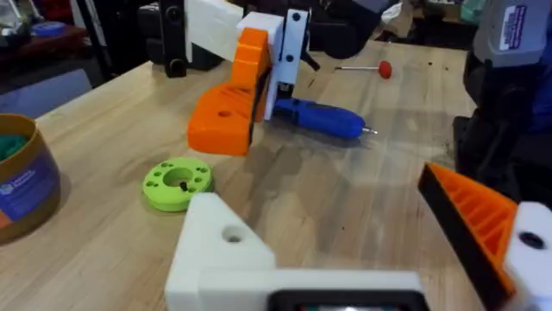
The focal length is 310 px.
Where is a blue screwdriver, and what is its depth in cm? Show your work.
Position in the image: (334, 121)
Endpoints: (322, 132), (329, 105)
Size in the image = √((329 - 322)² + (132 - 105)²) = 28 px
Physical size ≈ 4.4 cm
Depth = focal length · physical size / size in the image = 310 · 4.4 / 28 = 48.7 cm
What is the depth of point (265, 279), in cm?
12.2
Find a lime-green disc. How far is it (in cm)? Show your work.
Position in the image: (166, 189)
Endpoints: (150, 204), (204, 162)
Size in the image = √((204 - 150)² + (204 - 162)²) = 68 px
Physical size ≈ 8.6 cm
Depth = focal length · physical size / size in the image = 310 · 8.6 / 68 = 39.2 cm
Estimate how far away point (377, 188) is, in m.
0.413
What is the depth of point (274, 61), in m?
0.291
